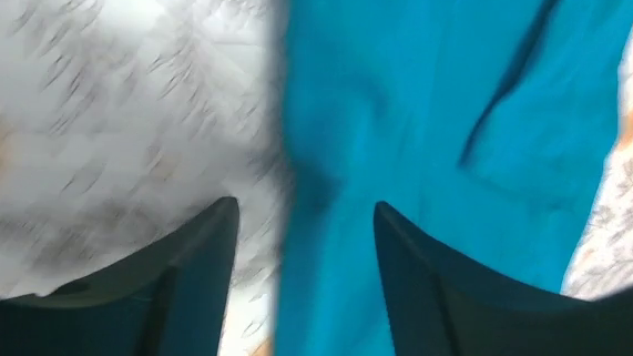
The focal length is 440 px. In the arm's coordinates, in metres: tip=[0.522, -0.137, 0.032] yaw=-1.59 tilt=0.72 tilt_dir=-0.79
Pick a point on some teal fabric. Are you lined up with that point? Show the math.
Teal fabric: pixel (461, 16)
Where the gripper would land if it went straight down: (281, 192)
Offset right in the picture ~ 0.080 m
Offset up in the picture ~ 0.061 m
Picture right, in the arm's axes = (cos(yaw), sin(yaw)) = (cos(-1.59), sin(-1.59)) = (-0.019, -1.000)
Picture up, in the arm's axes = (-sin(yaw), cos(yaw)) = (1.000, -0.019)
Move = offset right * picture right + offset up * picture up = 0.080 * (-0.019, -1.000) + 0.061 * (1.000, -0.019) = (0.059, -0.081) m
Goal = tip + move = (0.522, -0.137) + (0.059, -0.081) = (0.581, -0.218) m
Distance to move = sqrt(0.059**2 + (-0.081)**2) = 0.100 m
Lined up (within 0.02 m)? 0.100 >= 0.02, so no
